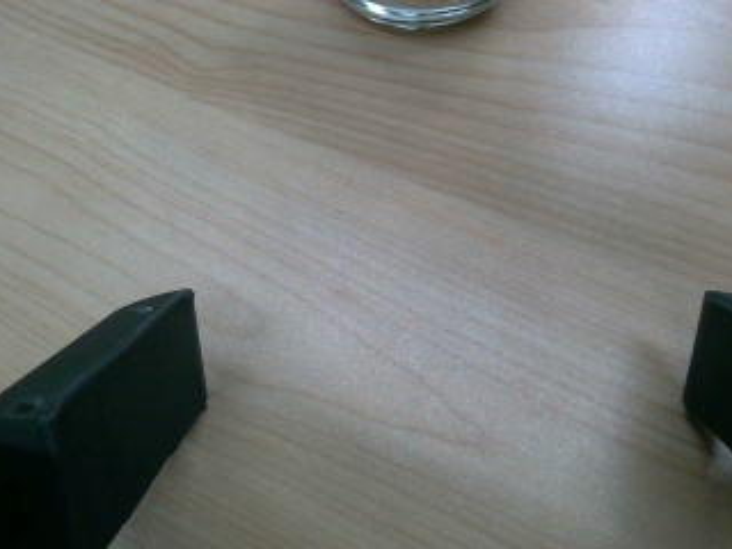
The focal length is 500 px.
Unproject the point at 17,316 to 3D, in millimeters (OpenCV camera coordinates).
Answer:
(-73, 9, 108)

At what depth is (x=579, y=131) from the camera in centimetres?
12.3

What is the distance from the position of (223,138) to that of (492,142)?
2.68 inches

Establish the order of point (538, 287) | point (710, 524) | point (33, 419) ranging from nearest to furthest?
point (33, 419) < point (710, 524) < point (538, 287)

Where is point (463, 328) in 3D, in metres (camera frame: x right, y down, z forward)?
(0.020, 0.011, 0.101)

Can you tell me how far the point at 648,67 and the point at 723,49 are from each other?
0.03 metres

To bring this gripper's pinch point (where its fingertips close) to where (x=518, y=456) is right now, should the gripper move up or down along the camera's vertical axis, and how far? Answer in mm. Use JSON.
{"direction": "down", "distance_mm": 25}

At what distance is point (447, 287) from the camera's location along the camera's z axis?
0.346 feet

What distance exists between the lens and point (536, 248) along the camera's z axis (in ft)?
0.36

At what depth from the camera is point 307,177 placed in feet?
0.40

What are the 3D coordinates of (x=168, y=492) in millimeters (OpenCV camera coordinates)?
(-35, 39, 90)

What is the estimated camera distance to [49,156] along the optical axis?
0.420ft

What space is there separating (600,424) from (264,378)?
0.07 m

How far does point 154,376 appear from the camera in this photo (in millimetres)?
72

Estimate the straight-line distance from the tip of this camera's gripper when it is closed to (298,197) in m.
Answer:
0.04

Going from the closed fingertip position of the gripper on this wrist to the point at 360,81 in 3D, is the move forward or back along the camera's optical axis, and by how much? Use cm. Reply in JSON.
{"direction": "forward", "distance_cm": 2.3}

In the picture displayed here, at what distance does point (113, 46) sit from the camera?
14.6cm

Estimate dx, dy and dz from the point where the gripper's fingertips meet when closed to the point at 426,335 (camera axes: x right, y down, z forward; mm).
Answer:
(-4, 4, -10)

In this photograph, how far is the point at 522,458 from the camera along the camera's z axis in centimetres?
8.9

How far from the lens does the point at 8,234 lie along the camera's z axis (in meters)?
0.12

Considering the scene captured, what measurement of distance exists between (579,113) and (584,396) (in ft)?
0.24

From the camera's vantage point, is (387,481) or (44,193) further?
(44,193)

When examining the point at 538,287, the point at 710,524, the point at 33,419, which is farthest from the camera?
the point at 538,287

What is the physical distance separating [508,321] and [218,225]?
6.8 cm

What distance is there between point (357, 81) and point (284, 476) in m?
0.10

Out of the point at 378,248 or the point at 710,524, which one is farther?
the point at 378,248
